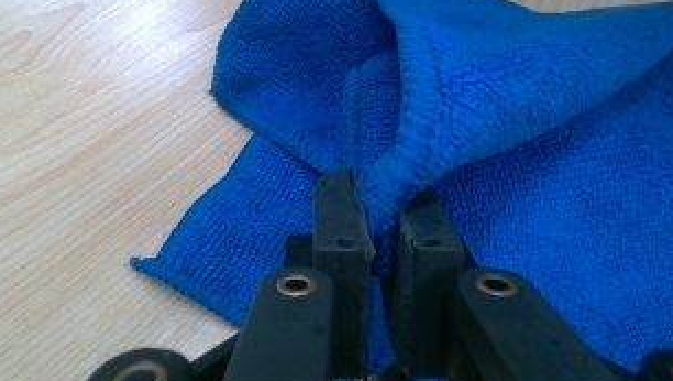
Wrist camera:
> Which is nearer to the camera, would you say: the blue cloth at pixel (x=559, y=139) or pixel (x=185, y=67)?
the blue cloth at pixel (x=559, y=139)
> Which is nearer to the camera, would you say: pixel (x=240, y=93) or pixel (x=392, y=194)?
pixel (x=392, y=194)
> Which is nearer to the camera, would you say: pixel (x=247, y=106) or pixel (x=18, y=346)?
pixel (x=18, y=346)
